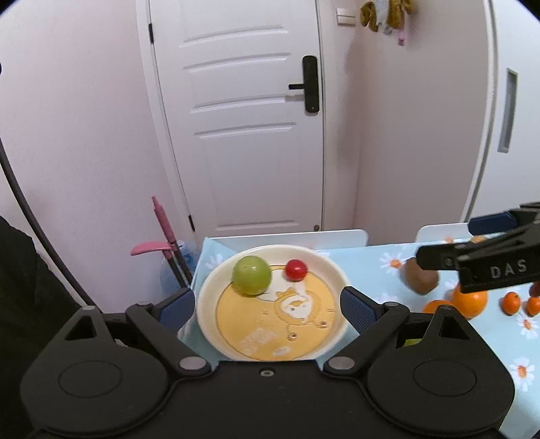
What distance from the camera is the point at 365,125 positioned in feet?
3.50

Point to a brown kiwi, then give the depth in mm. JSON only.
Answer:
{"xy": [420, 278], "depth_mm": 311}

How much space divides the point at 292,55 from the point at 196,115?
0.52 meters

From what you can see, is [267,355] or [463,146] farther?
[463,146]

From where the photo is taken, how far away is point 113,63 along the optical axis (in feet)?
2.28

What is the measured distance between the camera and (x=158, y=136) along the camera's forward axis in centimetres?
113.4

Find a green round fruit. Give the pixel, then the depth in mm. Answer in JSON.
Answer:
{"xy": [251, 275], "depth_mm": 321}

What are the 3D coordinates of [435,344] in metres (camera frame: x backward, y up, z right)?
(-0.059, -0.038, 0.052)

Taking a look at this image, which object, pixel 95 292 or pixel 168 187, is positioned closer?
pixel 95 292

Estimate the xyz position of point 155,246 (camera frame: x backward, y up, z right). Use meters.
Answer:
(-0.530, -0.058, -0.259)

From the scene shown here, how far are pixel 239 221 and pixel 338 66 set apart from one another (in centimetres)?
98.5

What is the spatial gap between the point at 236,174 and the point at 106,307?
2.884 feet

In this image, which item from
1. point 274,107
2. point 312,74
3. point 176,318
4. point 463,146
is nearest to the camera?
point 176,318

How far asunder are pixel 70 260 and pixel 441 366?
0.79 metres

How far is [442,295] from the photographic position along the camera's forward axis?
307 millimetres

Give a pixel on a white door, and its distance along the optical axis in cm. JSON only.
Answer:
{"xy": [243, 117], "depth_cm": 111.5}

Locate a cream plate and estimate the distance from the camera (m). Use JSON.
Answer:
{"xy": [209, 304], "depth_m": 0.314}

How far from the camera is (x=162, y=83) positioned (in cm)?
99.6

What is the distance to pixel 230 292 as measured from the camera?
347mm

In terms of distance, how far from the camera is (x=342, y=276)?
32.3cm

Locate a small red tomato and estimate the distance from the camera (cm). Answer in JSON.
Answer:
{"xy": [296, 270], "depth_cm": 35.0}

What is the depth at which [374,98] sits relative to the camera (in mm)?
904
